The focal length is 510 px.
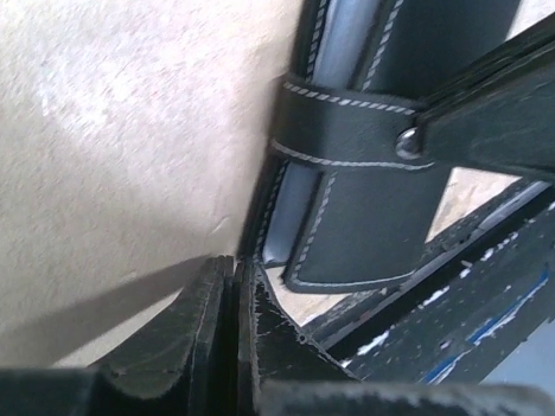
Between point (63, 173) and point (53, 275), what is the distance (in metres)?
0.027

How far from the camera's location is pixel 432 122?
128 mm

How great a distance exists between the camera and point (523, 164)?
0.420ft

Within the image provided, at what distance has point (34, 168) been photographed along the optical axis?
108mm

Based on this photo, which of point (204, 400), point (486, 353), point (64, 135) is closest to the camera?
point (204, 400)

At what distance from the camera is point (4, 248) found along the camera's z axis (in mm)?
111

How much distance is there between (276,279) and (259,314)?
0.246ft

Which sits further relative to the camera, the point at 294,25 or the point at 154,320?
the point at 294,25

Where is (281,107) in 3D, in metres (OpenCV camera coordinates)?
(0.001, -0.027, 0.137)

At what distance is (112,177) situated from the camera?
0.121 m

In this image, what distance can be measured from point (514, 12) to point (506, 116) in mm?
61

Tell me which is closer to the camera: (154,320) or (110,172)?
(154,320)

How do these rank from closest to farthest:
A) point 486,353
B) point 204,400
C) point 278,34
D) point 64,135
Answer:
point 204,400 < point 64,135 < point 278,34 < point 486,353

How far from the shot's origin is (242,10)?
12.4cm

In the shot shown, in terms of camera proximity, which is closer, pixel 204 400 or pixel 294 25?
pixel 204 400

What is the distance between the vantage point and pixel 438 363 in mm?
295

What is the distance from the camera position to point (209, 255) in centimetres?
15.3

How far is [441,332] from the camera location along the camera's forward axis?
0.926 ft

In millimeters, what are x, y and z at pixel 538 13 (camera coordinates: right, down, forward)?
(112, -84, 217)

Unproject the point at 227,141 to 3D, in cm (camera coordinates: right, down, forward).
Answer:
(-1.4, -1.8, 13.9)

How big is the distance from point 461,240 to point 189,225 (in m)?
0.172

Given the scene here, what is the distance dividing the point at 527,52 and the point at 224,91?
0.073 meters

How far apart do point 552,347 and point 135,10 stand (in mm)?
450
